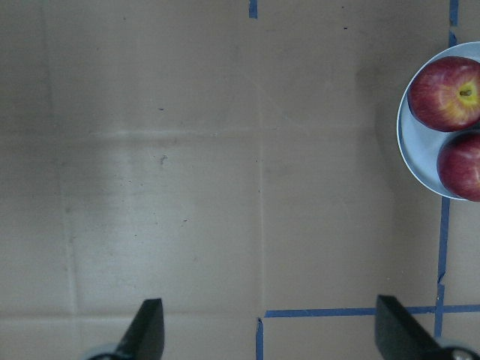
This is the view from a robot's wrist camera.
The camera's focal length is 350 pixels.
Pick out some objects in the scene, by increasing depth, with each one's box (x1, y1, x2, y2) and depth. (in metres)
1. red apple: [407, 56, 480, 132], 0.351 m
2. red apple: [437, 131, 480, 202], 0.379 m
3. light blue bowl: [397, 42, 480, 200], 0.420 m

